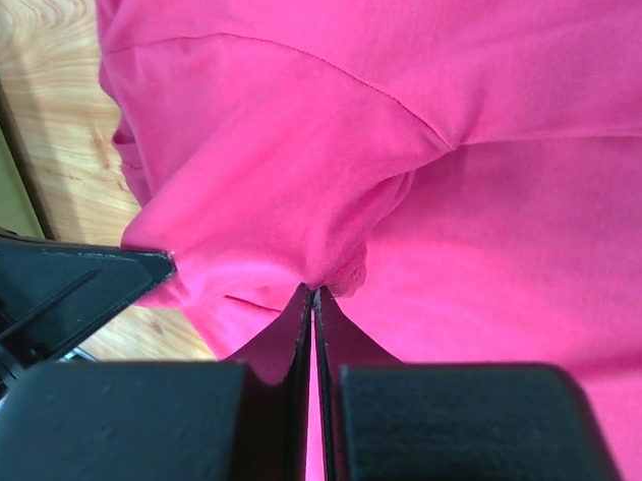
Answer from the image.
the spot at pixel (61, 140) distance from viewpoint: 0.34 meters
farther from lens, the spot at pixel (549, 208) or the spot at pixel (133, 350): the spot at pixel (133, 350)
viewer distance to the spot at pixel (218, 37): 0.19 meters
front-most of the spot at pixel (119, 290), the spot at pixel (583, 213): the spot at pixel (583, 213)
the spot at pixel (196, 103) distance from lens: 0.21 meters
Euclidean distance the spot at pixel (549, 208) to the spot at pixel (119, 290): 0.20 meters
